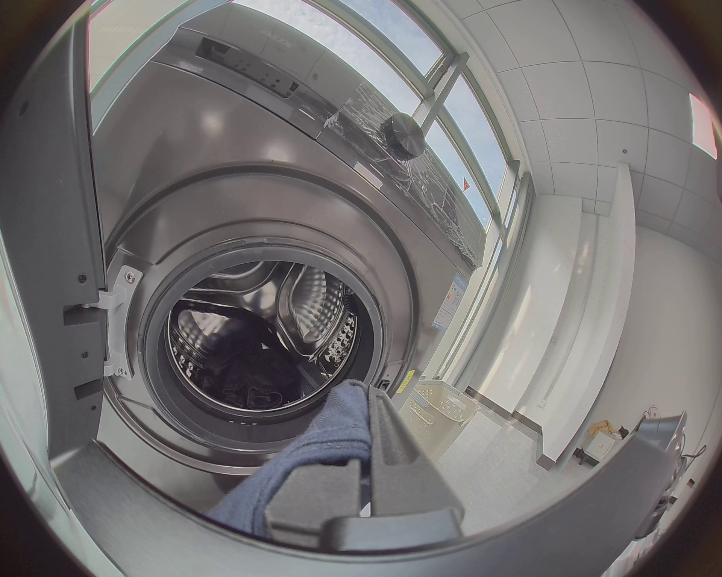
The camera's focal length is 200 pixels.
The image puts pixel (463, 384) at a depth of 1.9 metres.
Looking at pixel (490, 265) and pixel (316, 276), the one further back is pixel (490, 265).
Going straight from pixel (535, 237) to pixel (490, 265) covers 0.9 metres.
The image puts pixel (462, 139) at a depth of 1.3 metres.
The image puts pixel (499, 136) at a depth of 1.5 metres.
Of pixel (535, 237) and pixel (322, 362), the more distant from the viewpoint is pixel (535, 237).
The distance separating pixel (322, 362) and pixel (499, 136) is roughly 2.7 metres.
